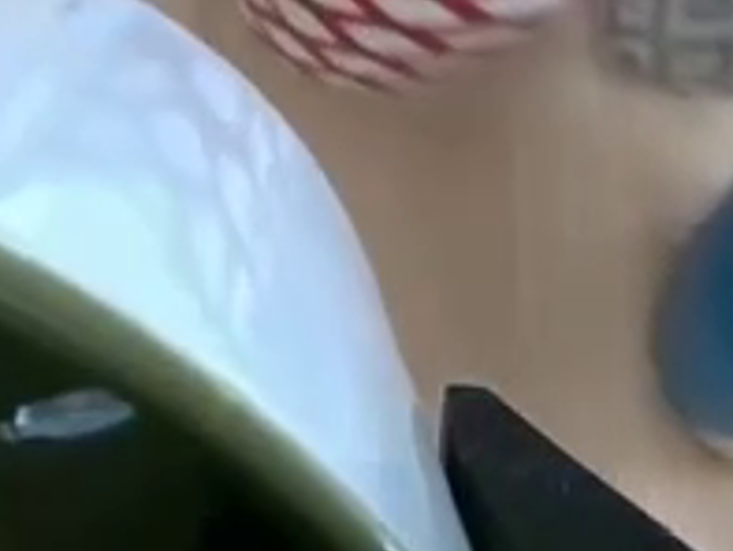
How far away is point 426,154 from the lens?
0.272 metres

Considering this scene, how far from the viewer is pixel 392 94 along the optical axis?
0.272 m

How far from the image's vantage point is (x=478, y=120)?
0.912 feet

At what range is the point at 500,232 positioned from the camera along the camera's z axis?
273 millimetres

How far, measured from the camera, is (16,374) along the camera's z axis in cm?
13.5

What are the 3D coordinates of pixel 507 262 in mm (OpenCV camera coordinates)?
(31, -3, 272)

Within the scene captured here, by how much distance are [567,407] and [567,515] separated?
0.190 meters

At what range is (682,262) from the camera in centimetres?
26.5

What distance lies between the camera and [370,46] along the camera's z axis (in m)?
0.233

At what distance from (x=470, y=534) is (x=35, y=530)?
0.074 metres

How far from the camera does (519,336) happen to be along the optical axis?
26.9 cm

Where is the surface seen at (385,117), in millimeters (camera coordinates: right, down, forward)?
(4, -36, 272)

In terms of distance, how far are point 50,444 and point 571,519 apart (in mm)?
76

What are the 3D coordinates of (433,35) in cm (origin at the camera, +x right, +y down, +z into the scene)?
(1.2, -4.4, 22.1)

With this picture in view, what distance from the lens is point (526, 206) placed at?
10.89 inches
